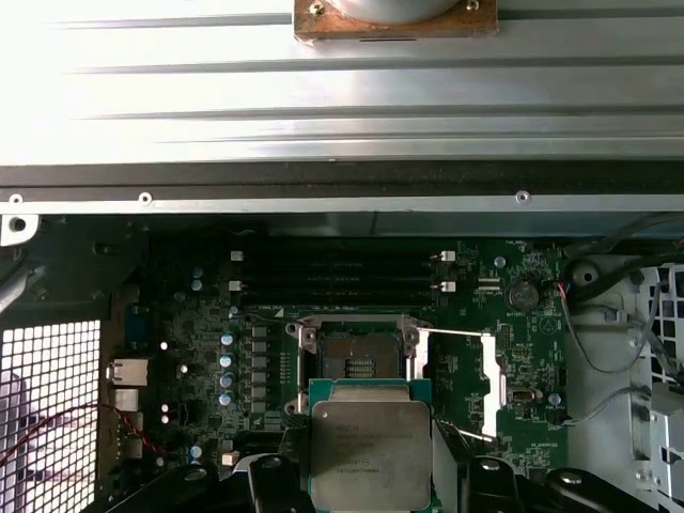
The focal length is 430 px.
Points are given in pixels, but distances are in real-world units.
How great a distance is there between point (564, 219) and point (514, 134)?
11.6 cm

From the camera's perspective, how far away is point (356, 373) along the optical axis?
11.54 inches

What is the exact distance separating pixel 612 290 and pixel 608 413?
89 millimetres

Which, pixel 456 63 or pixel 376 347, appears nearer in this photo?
pixel 376 347

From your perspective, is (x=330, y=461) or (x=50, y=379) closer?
(x=330, y=461)

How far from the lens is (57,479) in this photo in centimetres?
22.9

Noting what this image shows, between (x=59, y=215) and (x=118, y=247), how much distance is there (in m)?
0.078

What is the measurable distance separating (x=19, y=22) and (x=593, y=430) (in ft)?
1.811

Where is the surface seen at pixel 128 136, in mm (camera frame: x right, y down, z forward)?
(-170, -101, 336)

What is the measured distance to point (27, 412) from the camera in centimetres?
20.7

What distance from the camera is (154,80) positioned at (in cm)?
33.7

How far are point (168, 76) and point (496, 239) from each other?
0.285 m

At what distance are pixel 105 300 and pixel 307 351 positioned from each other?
0.135 metres

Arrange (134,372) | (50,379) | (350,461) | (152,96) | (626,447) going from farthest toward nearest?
1. (152,96)
2. (626,447)
3. (134,372)
4. (50,379)
5. (350,461)

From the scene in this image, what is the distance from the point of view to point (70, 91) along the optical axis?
1.119ft

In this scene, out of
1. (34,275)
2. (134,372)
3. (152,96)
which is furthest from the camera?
(152,96)

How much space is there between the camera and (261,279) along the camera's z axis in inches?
11.83

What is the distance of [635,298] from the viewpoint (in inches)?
12.20

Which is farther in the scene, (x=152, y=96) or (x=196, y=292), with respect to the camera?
(x=152, y=96)

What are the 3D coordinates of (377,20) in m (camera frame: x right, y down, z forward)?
(0.028, -0.186, 0.322)

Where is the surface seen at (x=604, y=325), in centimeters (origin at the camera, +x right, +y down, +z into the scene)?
(19.3, 4.6, 30.8)

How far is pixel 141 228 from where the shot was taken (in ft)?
0.842

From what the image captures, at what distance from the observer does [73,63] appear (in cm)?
34.2
